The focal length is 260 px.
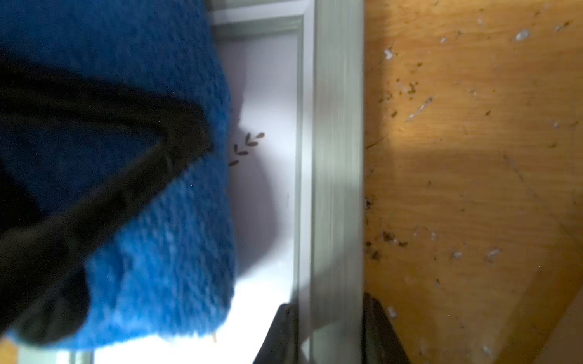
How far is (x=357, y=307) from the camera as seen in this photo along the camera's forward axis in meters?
0.08

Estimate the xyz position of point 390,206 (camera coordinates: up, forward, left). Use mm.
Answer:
(-8, 96, -38)

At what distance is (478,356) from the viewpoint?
87 millimetres

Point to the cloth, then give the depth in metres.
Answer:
[123,38], 0.080 metres

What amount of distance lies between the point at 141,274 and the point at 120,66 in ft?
0.18

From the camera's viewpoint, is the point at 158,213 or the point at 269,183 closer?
the point at 158,213

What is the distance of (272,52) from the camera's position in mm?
105

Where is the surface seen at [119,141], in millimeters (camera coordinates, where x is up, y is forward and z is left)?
(11, 77, 48)

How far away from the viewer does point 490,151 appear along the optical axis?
0.09 meters

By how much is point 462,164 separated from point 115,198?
108 millimetres

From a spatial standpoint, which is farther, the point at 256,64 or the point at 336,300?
the point at 256,64

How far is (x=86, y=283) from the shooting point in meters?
0.08

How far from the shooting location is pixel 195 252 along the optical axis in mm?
87

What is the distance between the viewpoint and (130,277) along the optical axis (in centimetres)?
8.0

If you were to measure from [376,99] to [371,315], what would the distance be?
0.07 m

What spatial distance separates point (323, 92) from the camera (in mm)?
93

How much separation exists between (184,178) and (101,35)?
43 mm
